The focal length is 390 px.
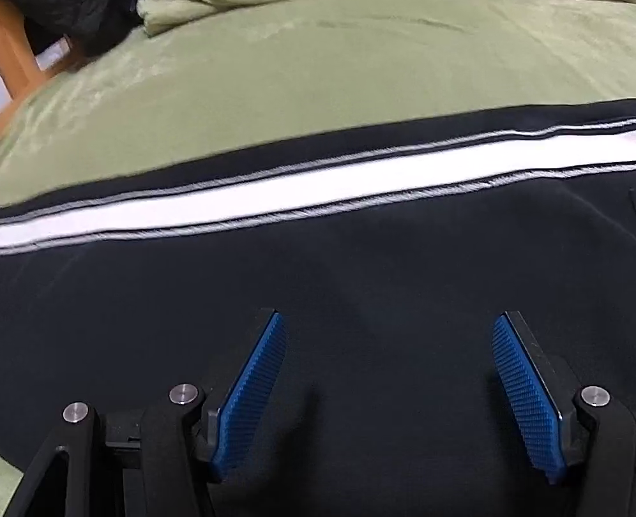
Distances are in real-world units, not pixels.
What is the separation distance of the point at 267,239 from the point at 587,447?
0.642ft

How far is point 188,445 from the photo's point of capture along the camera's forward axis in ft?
0.226

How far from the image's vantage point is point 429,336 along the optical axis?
0.546 feet

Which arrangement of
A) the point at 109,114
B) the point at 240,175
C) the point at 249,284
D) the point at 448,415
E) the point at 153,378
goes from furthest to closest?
1. the point at 109,114
2. the point at 240,175
3. the point at 249,284
4. the point at 153,378
5. the point at 448,415

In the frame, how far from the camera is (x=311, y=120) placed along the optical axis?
0.315 metres

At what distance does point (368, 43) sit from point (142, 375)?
15.61 inches

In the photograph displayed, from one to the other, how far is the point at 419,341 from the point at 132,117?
43.5 centimetres

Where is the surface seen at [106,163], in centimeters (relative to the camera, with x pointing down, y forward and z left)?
(-9.2, 37.0, 23.0)

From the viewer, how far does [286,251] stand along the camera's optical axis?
8.66 inches

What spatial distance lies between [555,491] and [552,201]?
152 mm

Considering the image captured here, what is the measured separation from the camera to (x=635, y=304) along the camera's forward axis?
0.460ft

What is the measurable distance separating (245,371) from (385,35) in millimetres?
436

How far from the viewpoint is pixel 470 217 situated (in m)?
0.198

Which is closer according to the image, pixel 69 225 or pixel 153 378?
pixel 153 378

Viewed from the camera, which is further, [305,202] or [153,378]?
[305,202]

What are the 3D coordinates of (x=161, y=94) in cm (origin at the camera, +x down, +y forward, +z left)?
(-20.4, 45.3, 21.2)

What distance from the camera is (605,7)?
0.387 m

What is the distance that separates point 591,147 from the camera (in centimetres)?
20.0

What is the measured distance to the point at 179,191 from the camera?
0.913ft

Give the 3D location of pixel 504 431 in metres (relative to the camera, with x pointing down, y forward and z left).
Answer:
(0.070, 0.131, -0.069)

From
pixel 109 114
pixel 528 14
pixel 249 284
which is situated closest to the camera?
pixel 249 284

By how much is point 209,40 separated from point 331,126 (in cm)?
41.0

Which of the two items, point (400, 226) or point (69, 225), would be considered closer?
point (400, 226)
